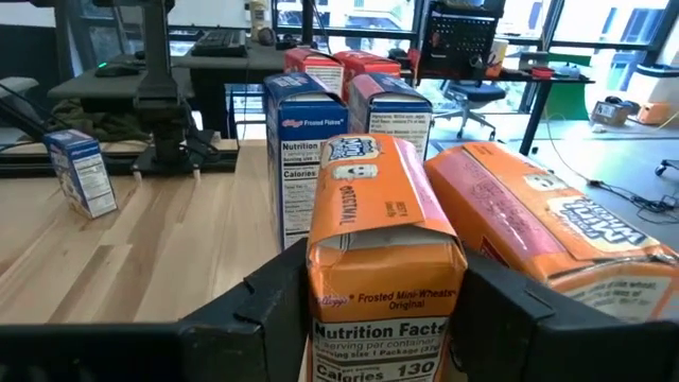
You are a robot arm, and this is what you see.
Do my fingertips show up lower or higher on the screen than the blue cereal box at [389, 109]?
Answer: The fingertips are lower in the photo.
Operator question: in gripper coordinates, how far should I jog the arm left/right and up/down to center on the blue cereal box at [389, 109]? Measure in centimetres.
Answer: Move the gripper 1.5 centimetres to the right and 3.0 centimetres up.
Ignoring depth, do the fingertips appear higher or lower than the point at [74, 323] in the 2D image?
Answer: In the 2D image, the fingertips appear higher than the point at [74, 323].
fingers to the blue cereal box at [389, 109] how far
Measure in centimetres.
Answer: Around 11.3 centimetres, I'd say.
